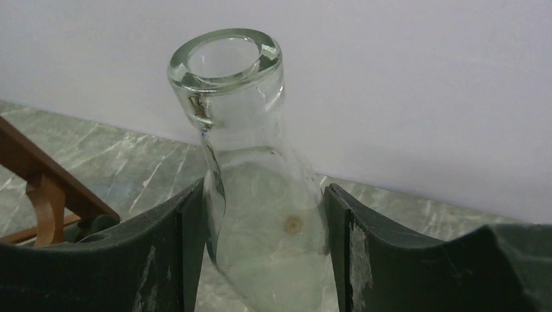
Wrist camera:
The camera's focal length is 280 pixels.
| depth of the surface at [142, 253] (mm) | 76 |
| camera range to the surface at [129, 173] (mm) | 464 |
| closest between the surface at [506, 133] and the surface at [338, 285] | surface at [338, 285] |
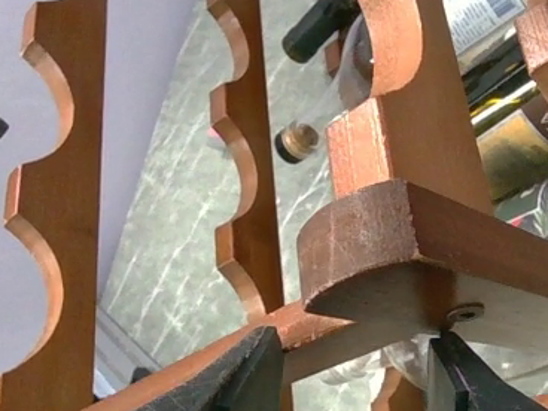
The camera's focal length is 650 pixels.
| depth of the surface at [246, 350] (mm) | 124 |
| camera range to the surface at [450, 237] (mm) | 111 |
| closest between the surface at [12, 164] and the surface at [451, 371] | surface at [451, 371] |
